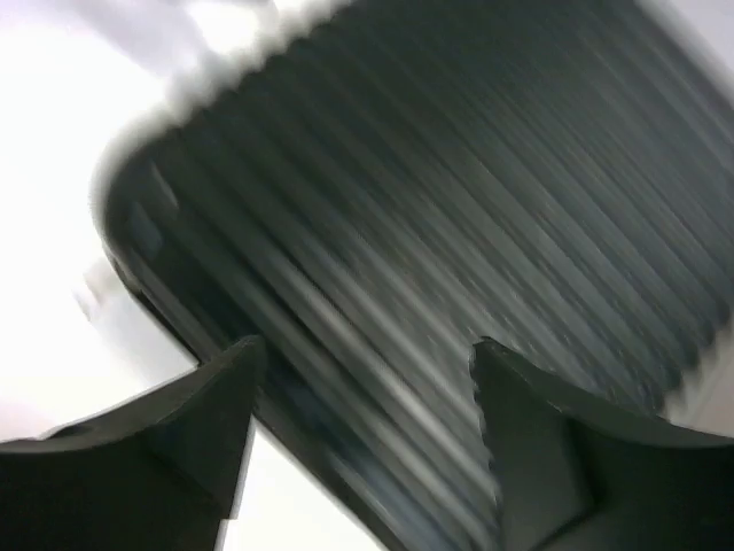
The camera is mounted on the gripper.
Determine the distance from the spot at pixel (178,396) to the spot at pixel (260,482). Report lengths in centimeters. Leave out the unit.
36.0
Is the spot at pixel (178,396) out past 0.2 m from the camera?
No
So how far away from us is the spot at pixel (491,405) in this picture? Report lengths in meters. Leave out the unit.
0.130
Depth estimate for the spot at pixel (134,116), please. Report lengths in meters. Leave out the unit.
0.433
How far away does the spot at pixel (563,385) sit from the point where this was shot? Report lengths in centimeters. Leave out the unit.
9.9
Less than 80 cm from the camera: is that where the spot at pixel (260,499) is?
Yes
